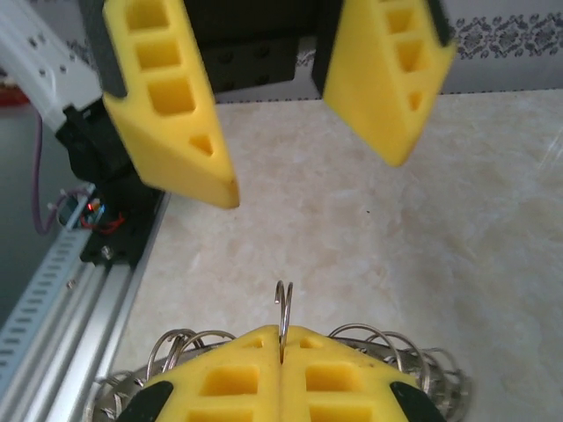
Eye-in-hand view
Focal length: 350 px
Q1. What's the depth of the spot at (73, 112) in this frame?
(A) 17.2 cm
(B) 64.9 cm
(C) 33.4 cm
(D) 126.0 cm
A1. (C) 33.4 cm

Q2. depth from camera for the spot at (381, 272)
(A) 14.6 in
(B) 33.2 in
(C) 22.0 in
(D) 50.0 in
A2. (A) 14.6 in

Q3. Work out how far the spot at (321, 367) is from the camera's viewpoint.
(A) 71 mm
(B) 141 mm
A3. (A) 71 mm

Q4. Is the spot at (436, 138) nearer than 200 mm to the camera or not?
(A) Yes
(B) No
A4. (B) No

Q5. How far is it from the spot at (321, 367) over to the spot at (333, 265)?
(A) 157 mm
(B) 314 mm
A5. (B) 314 mm

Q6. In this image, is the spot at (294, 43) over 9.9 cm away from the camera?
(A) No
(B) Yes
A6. (B) Yes

